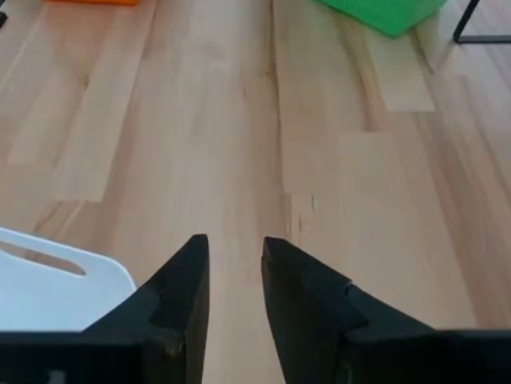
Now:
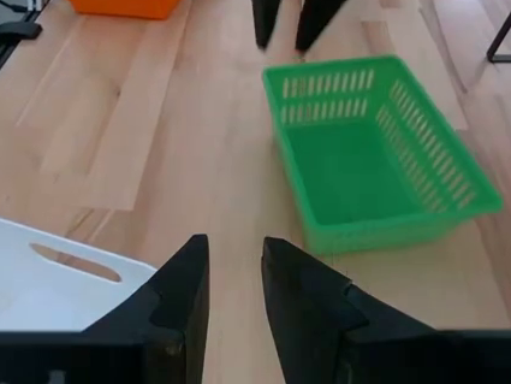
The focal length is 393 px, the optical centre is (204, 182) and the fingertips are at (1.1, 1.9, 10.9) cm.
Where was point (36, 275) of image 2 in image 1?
[1, 272]
